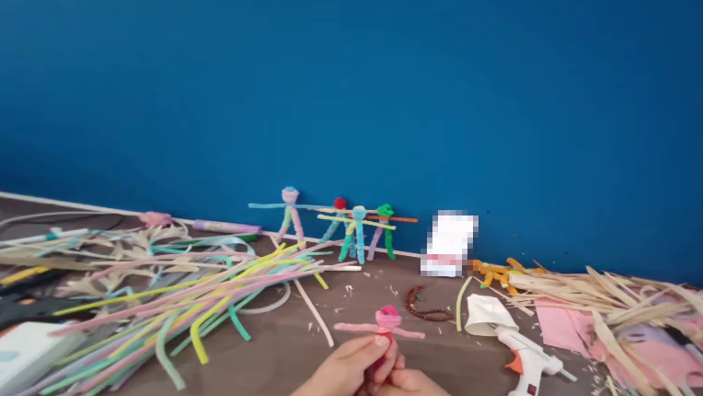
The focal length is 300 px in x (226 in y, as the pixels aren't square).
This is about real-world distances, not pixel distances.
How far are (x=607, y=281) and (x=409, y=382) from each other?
1.548ft

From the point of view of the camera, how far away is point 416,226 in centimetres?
51.7

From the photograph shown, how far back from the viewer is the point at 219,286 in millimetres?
419

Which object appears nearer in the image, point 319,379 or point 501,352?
point 319,379

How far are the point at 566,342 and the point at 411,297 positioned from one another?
25.2 centimetres

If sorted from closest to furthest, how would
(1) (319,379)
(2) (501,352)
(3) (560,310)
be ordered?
(1) (319,379) < (2) (501,352) < (3) (560,310)

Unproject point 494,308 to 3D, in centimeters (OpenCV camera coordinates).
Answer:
(21.5, 22.2, 39.3)

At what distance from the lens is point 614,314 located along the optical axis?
1.255 feet

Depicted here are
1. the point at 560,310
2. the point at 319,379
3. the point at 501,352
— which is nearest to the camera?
the point at 319,379

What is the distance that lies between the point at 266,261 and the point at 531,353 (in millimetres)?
417

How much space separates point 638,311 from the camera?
0.38 metres

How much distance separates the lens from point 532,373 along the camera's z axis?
0.951ft

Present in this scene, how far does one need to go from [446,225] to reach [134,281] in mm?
451

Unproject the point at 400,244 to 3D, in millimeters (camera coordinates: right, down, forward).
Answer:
(88, 110, 522)

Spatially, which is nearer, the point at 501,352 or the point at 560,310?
the point at 501,352

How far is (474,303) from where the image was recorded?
1.320 ft

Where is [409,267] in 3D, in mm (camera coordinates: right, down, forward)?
(105, 168, 515)

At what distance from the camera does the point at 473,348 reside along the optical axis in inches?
13.64

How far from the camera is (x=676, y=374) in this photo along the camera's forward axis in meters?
0.29

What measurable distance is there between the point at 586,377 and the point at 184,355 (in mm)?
508

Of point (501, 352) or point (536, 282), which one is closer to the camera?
point (501, 352)

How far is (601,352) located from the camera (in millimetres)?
324

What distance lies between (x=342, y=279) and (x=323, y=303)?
2.61 inches
